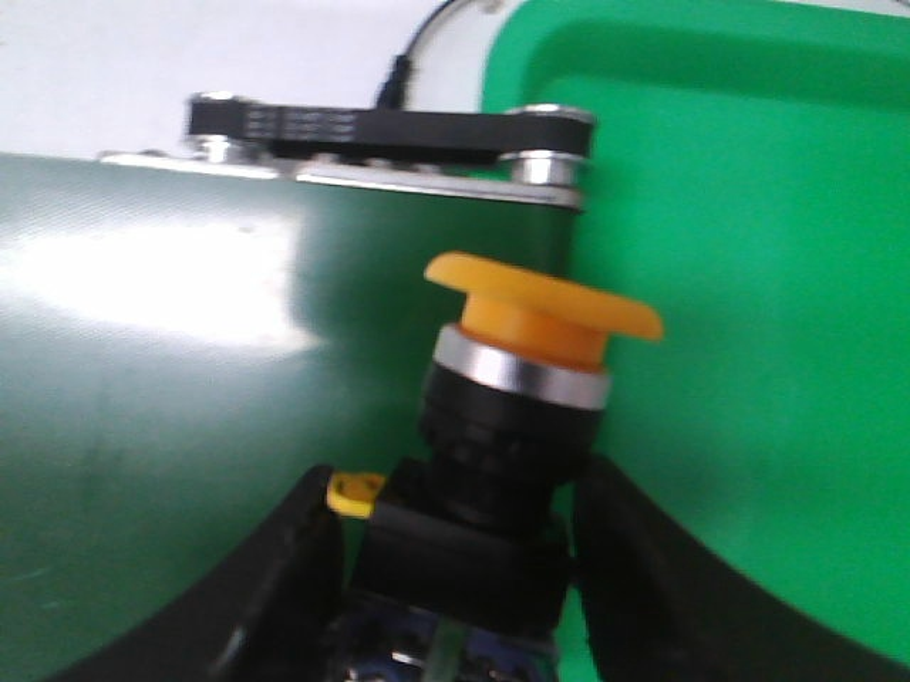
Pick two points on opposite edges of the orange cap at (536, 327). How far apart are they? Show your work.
Real size ≈ 1.3 cm
Opposite edges: (528, 359), (551, 276)
Size in pixels = √((551 − 528)² + (359 − 276)²) = 86 px
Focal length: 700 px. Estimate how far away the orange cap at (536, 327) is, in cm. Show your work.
Depth = focal length × real size / size in pixels = 700 × 1.3 / 86 = 10.6 cm
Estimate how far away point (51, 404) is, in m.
0.179
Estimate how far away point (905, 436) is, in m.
0.276
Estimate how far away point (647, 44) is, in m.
0.247
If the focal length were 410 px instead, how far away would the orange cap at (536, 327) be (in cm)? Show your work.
Depth = focal length × real size / size in pixels = 410 × 1.3 / 86 = 6.2 cm
